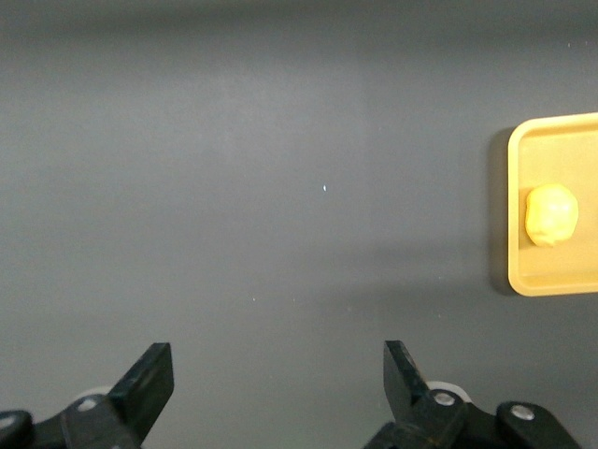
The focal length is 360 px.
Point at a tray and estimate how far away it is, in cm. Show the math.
Position in the image: (555, 149)
Opposite edges: (553, 118), (553, 294)
Size in the image = 294 − 118 = 176 px
Real size ≈ 26.2 cm
Distance from the camera = focal length × real size ÷ size in the image = 360 × 26.2 ÷ 176 = 53.6 cm
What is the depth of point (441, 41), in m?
0.526
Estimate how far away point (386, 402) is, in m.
0.628
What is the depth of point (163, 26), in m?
0.545
